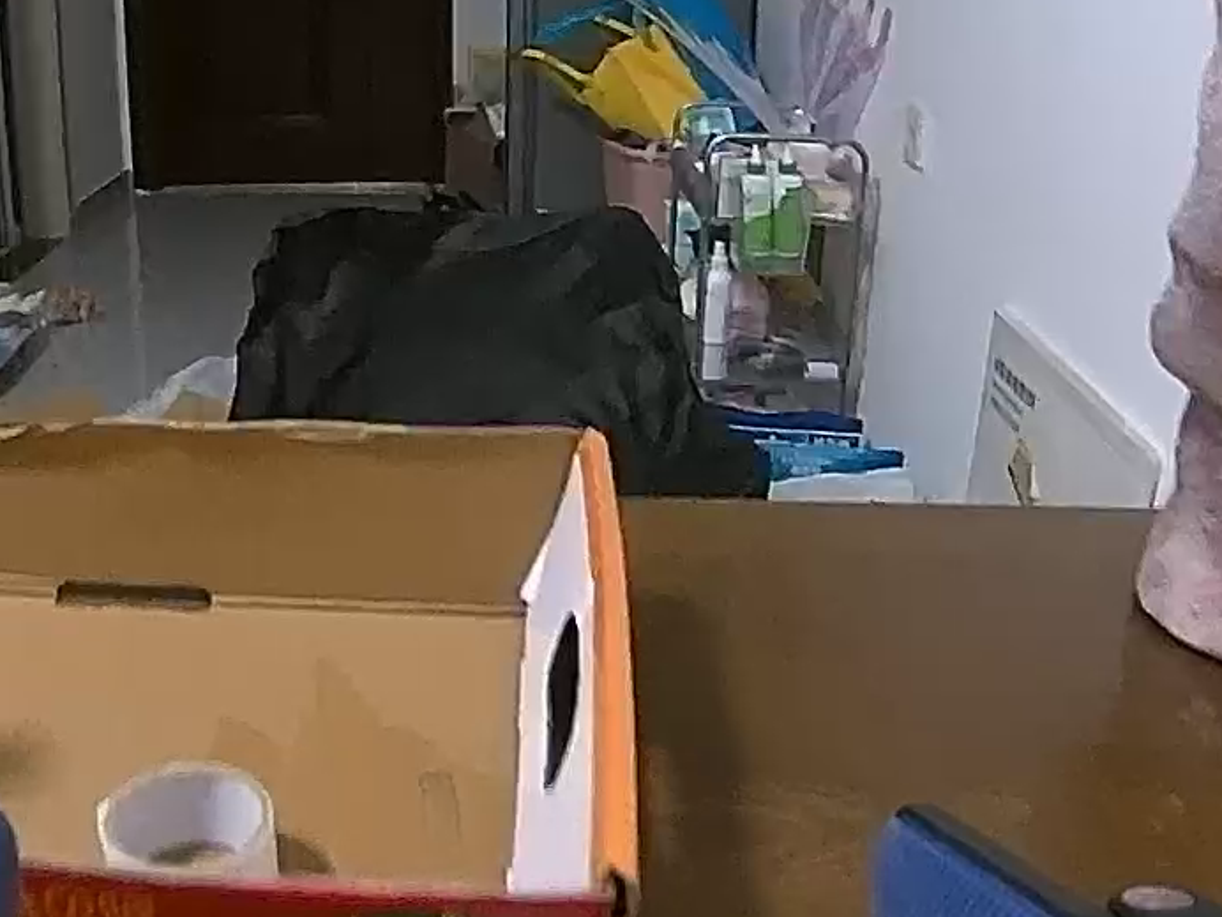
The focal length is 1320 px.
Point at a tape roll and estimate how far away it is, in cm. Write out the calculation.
Pixel: (188, 820)
Opposite edges: (94, 821), (274, 821)
Size in the image = 274 - 94 = 180 px
Real size: about 4.6 cm
Depth = focal length * real size / size in the image = 1320 * 4.6 / 180 = 33.7 cm
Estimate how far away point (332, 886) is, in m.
0.23
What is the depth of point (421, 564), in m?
0.45
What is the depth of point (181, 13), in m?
4.31
